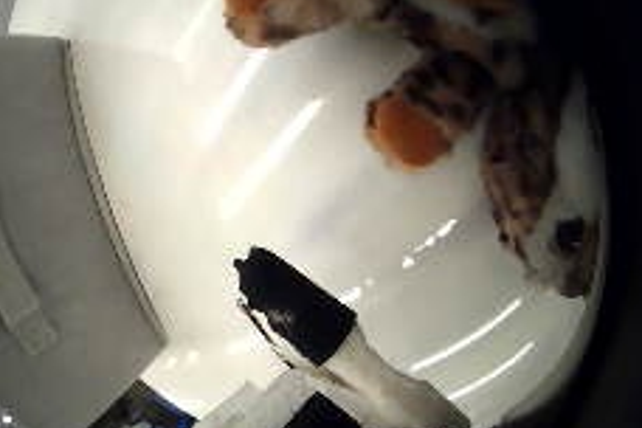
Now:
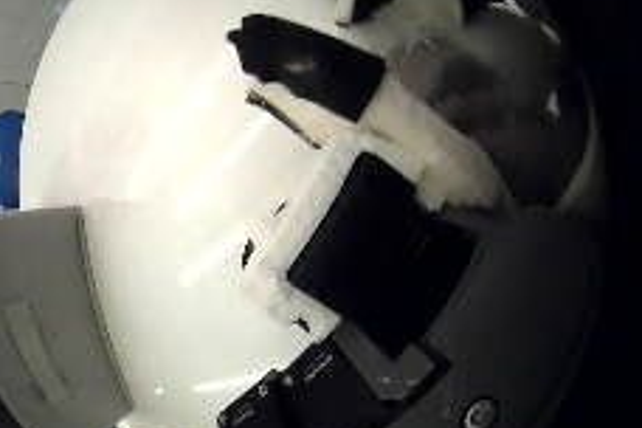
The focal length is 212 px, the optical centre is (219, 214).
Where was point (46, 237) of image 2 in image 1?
[21, 59]
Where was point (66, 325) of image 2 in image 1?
[37, 179]
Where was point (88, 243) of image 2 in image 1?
[76, 70]
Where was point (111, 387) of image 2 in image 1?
[123, 303]
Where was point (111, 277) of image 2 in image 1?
[107, 78]
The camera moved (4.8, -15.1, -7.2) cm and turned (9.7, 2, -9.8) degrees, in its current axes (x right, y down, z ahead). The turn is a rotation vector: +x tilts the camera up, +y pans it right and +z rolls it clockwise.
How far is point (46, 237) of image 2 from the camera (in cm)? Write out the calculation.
Same point in image 1: (21, 59)
Lens distortion: too large to triangulate
Depth by eye ≈ 18.5 cm
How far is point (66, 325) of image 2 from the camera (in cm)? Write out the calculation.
Same point in image 1: (37, 179)
Lens distortion: too large to triangulate
Depth by eye ≈ 18.9 cm
